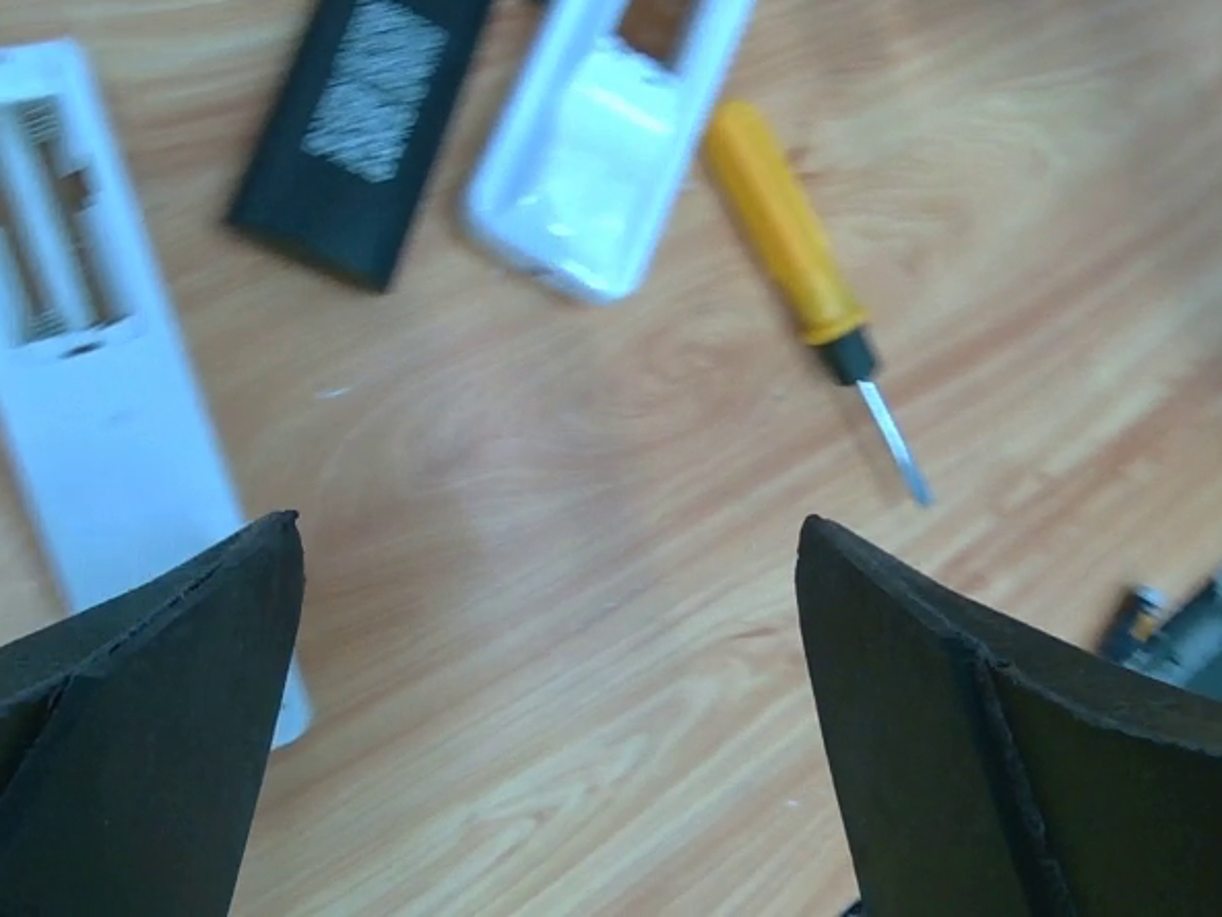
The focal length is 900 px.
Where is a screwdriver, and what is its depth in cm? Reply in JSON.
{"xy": [744, 157], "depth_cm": 24.6}
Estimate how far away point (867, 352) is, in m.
0.256
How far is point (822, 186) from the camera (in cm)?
27.3
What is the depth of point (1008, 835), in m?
0.082
